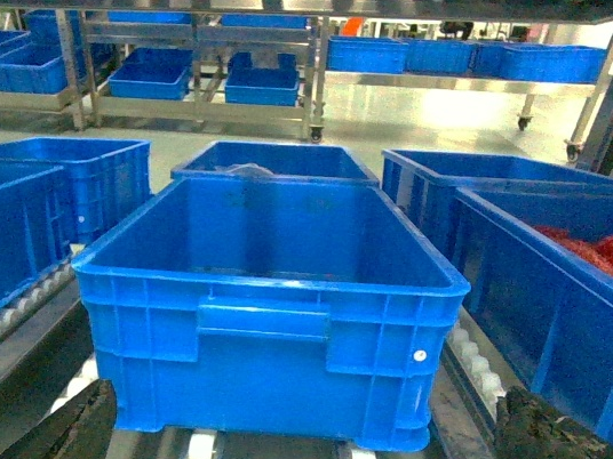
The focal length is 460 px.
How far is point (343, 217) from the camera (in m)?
0.756
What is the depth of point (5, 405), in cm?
46.3
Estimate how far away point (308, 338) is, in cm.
35.2
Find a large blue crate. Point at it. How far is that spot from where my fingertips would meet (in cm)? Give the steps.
Where the fingertips would meet: pixel (296, 385), depth ≈ 10.1 cm
Large blue crate: pixel (253, 304), depth ≈ 35.2 cm
Ahead = object depth - fingertip depth = 35.2 - 10.1 = 25.1 cm
Right of the fingertips ≈ -1.1 cm
Down from the fingertips ≈ -0.6 cm
Distance = sqrt(ahead^2 + right^2 + down^2) = sqrt(25.1^2 + (-1.1)^2 + (-0.6)^2) = 25.1 cm
